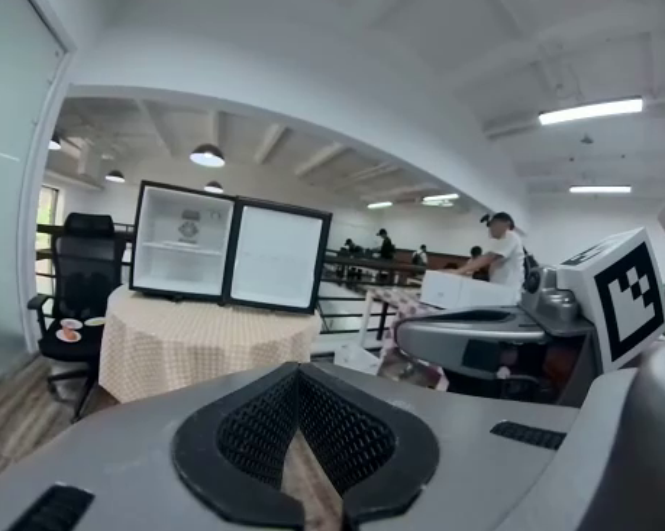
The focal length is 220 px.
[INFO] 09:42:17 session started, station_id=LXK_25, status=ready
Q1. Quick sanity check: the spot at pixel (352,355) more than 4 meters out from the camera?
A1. nope

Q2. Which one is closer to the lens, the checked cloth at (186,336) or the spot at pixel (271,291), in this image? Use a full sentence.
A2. Weighing the checked cloth at (186,336) against the spot at pixel (271,291) for camera distance, the nearer is the checked cloth at (186,336).

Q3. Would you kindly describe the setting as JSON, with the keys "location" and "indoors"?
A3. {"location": "large room with white walls and ceiling", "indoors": true}

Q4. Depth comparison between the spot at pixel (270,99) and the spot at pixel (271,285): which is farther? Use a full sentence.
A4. Looking at the spot at pixel (270,99) and the spot at pixel (271,285), the one further back is the spot at pixel (270,99).

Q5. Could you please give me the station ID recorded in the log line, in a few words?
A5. LXK_25

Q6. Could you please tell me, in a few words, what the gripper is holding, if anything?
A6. Nothing; it's empty.

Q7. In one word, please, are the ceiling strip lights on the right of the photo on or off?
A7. On

